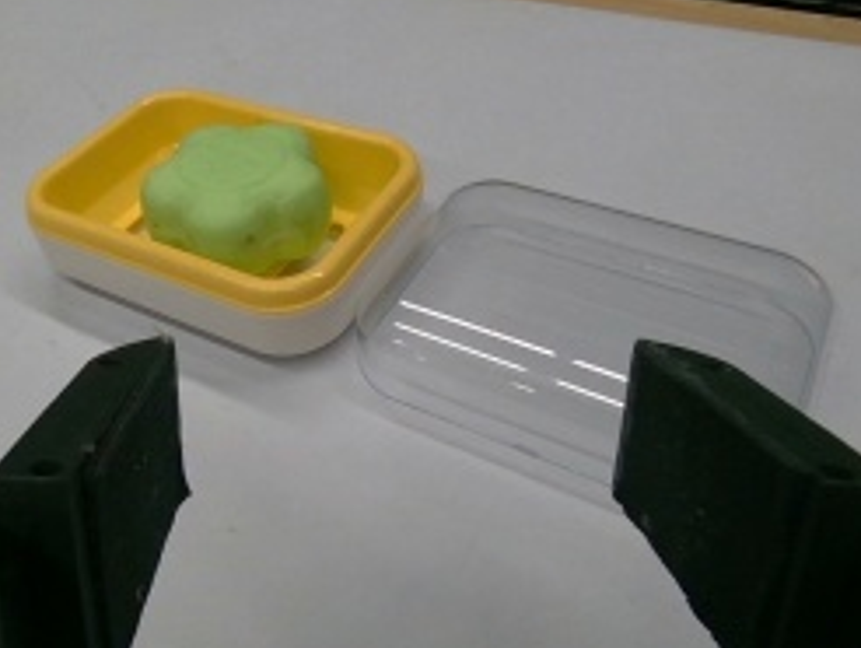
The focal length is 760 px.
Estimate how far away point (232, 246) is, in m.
0.245
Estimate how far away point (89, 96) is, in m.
0.394
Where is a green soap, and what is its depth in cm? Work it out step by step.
Position in the image: (236, 197)
Edges: (145, 206), (327, 196)
Apparent size = √((327 - 145)² + (206 - 196)²) = 182 px
Real size ≈ 6.1 cm
Depth = focal length × real size / apparent size = 760 × 6.1 / 182 = 25.5 cm
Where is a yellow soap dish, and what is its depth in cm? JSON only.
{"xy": [281, 313], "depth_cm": 23.2}
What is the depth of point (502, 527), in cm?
20.8
